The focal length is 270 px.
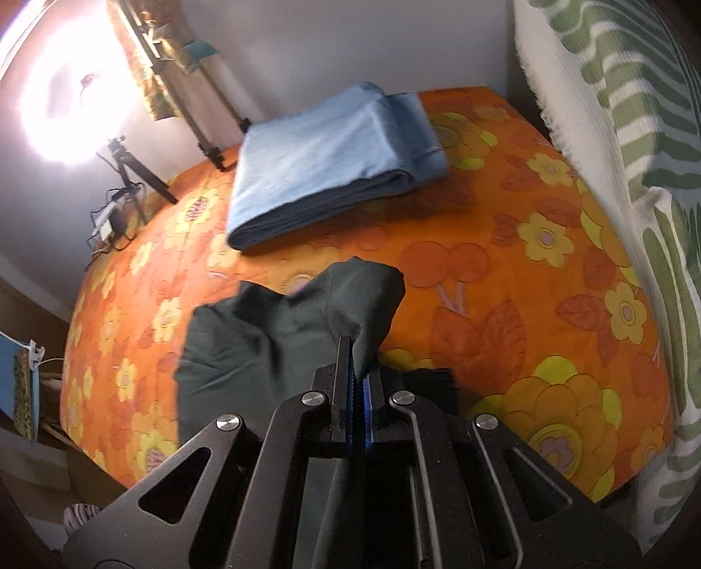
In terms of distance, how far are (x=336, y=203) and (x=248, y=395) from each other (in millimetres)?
204

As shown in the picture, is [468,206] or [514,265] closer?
[514,265]

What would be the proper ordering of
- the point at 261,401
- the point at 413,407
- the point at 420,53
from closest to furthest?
the point at 413,407 < the point at 261,401 < the point at 420,53

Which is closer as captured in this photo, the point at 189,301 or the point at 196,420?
the point at 196,420

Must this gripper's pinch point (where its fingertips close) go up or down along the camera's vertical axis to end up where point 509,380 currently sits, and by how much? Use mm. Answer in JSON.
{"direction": "down", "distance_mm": 45}

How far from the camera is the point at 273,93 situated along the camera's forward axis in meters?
0.40

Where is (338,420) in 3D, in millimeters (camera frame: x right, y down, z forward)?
(-4, 41, 70)

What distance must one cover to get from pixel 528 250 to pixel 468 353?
0.12m

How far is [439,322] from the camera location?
219 millimetres

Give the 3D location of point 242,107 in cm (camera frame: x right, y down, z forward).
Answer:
(-21.1, -33.0, 41.5)

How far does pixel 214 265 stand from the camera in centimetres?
32.0

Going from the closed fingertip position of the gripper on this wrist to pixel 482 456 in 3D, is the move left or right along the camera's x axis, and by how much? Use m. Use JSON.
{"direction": "right", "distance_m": 0.032}

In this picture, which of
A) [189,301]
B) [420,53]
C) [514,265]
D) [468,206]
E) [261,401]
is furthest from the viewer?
[420,53]

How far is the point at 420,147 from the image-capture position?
0.955ft

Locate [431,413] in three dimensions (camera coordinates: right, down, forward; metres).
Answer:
(0.022, 0.038, 0.068)

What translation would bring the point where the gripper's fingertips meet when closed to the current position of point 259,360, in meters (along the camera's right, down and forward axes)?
(-0.078, 0.031, 0.079)

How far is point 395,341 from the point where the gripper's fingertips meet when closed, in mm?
99

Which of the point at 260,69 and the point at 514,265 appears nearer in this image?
the point at 514,265

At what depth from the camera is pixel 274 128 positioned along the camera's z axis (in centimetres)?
37.4

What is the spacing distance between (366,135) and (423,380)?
26.4 cm

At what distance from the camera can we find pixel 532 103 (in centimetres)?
30.8

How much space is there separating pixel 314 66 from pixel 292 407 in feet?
1.67

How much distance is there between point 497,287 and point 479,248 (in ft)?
0.14

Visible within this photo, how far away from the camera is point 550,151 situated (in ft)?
0.91

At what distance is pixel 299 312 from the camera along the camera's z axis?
0.729ft

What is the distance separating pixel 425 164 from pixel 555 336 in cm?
22.5

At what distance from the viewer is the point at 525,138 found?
0.979ft
